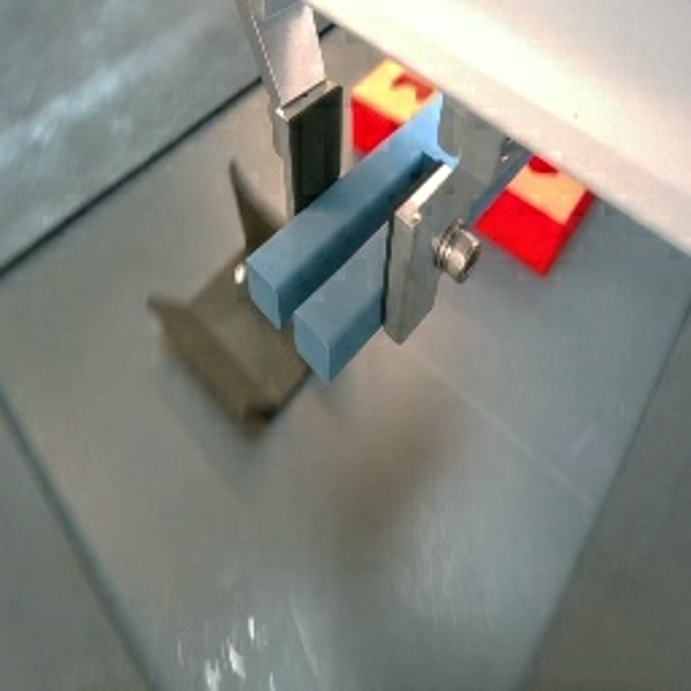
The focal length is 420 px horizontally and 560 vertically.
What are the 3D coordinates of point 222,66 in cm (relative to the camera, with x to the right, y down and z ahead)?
(-14.1, -25.7, 51.3)

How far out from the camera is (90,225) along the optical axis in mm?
436

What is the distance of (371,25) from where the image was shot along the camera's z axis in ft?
0.275

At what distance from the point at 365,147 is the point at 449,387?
23.3 cm

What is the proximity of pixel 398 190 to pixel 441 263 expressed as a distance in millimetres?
48

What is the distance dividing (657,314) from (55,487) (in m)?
0.489

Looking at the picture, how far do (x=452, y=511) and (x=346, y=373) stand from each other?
0.112 meters

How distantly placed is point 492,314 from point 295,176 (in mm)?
268

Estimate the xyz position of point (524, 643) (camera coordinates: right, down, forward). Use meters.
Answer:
(0.112, 0.134, 0.250)

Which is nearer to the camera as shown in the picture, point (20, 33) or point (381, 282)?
point (381, 282)

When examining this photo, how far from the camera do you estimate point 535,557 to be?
271mm

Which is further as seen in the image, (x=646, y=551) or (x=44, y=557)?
(x=44, y=557)

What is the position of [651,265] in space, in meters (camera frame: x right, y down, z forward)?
(0.281, -0.053, 0.373)

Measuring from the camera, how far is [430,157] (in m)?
0.158

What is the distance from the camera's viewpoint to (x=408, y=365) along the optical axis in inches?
13.42

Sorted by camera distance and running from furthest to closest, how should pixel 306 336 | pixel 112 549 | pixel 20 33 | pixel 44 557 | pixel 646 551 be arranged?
pixel 20 33, pixel 112 549, pixel 44 557, pixel 646 551, pixel 306 336

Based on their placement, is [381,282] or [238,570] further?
[238,570]

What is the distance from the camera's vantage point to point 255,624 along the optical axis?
0.262m

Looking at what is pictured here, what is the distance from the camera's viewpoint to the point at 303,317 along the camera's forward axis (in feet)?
0.398

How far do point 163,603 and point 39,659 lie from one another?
0.066m

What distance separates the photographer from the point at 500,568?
26.9cm

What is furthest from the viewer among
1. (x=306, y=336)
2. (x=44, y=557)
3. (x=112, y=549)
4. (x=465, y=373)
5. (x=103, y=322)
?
(x=103, y=322)

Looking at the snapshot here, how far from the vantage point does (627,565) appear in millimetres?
240
